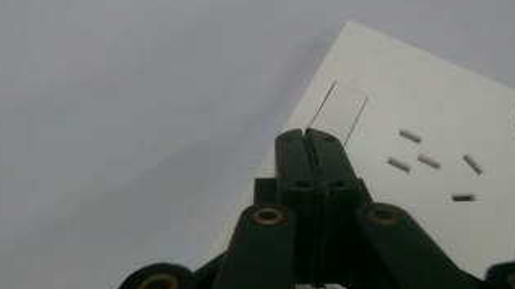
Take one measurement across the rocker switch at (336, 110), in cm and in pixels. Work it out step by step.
Real size ~ 1.4 cm
Edge pixels: (321, 102), (356, 120)
Size in the image = sqrt((356 - 321)**2 + (120 - 102)**2) = 39 px
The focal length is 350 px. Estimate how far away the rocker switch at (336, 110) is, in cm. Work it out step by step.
Depth = focal length * real size / size in the image = 350 * 1.4 / 39 = 12.6 cm
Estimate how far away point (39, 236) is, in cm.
12.8
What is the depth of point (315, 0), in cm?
18.7
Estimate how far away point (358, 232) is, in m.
0.072
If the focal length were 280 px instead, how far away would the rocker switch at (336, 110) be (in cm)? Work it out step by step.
Depth = focal length * real size / size in the image = 280 * 1.4 / 39 = 10.1 cm
